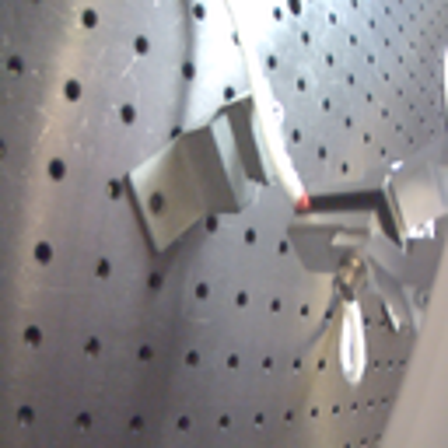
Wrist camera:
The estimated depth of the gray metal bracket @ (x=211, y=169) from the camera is 151 millimeters.
